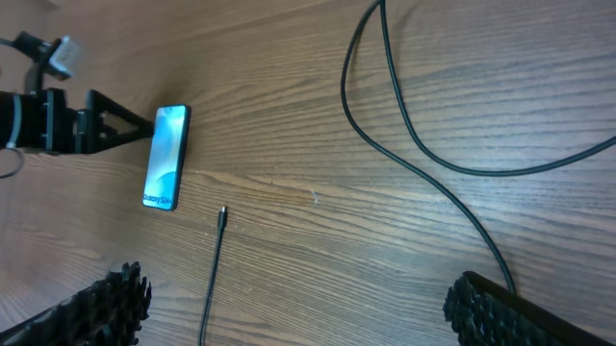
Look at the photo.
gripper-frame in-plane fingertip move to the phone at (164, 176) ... Left: 21.2 centimeters, down: 12.8 centimeters.
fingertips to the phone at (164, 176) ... 42.4 centimeters.
